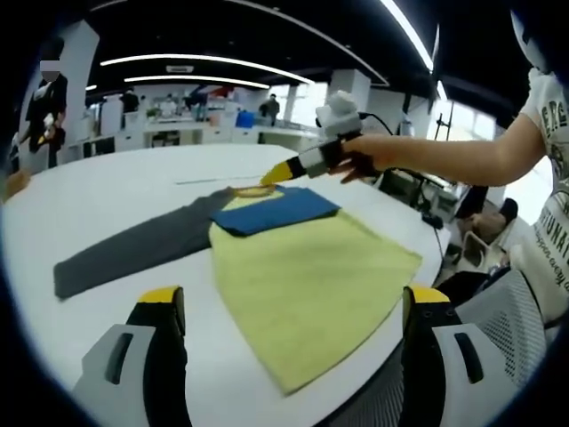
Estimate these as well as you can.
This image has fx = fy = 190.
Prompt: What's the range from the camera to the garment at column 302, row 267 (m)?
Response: Roughly 0.277 m.

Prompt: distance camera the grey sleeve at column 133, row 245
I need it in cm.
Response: Looks like 22.6 cm.

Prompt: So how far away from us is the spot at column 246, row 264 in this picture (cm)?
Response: It's about 26.0 cm away.

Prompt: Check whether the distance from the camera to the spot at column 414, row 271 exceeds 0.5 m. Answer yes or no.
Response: no

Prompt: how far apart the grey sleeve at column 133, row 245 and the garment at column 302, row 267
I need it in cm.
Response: The distance is about 28.5 cm.

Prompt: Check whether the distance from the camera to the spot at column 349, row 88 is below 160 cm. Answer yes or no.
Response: no

